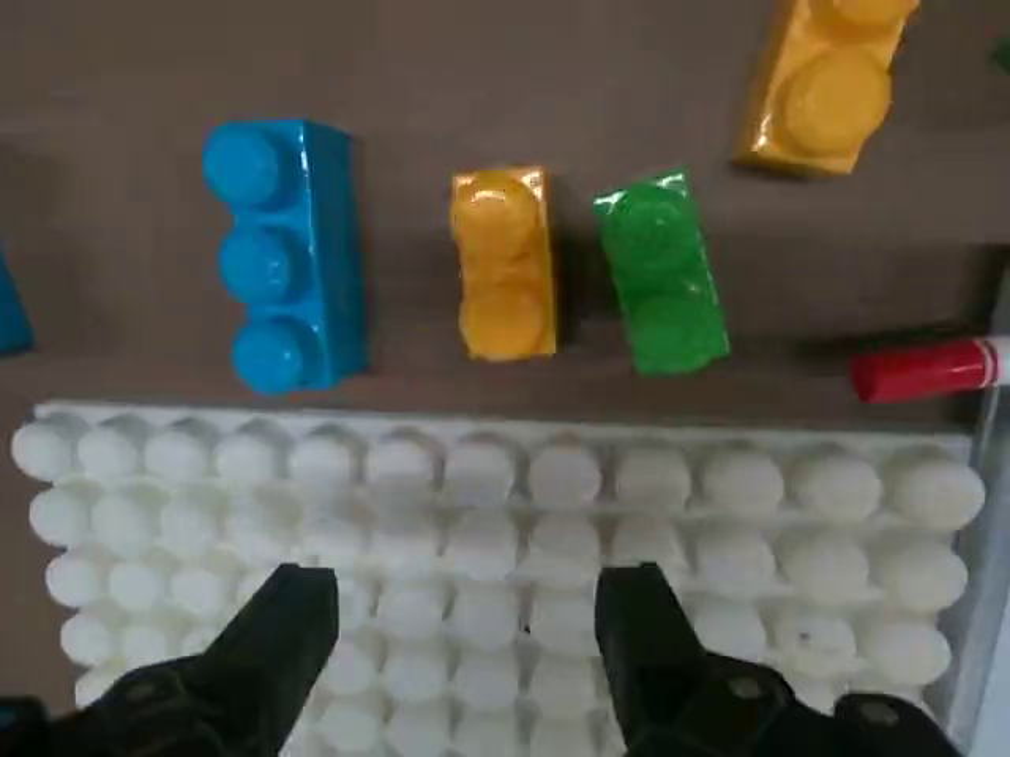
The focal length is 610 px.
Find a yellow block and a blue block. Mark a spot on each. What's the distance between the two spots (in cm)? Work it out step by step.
Yellow block: pixel (499, 205), depth: about 18.4 cm
Blue block: pixel (289, 259), depth: about 20.0 cm
Difference in the image plane: about 7.1 cm
Depth difference = 20.0 - 18.4 = 1.6 cm
Total distance = sqrt(difference in the image plane^2 + depth difference^2) = sqrt(7.1^2 + 1.6^2) = 7.3 cm
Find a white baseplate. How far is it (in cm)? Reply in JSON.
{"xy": [467, 532], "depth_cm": 23.6}
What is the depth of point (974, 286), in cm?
21.8
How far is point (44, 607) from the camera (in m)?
0.328
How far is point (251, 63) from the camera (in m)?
0.236
